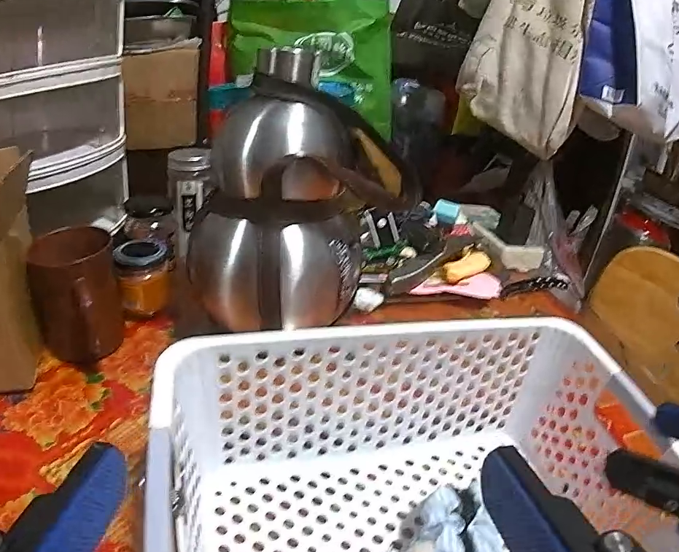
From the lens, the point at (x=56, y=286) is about 13 in away.
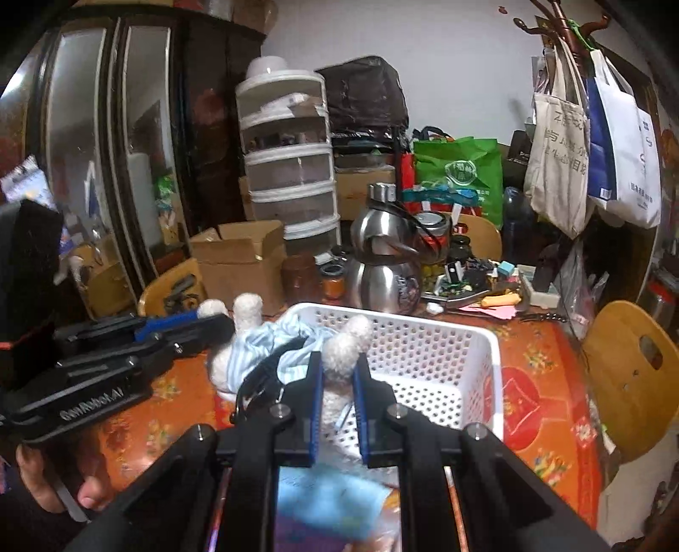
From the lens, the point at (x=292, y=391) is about 3 in away.
